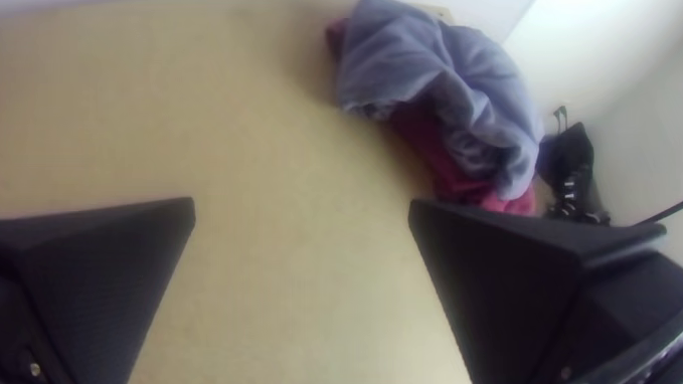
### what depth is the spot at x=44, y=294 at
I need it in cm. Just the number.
4.2

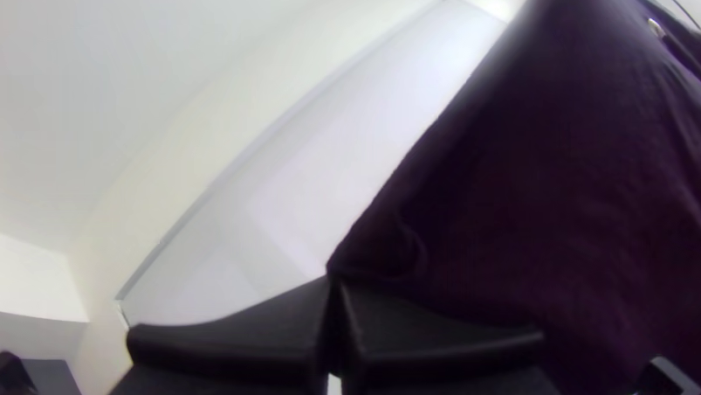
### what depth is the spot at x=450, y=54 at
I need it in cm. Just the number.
100.7

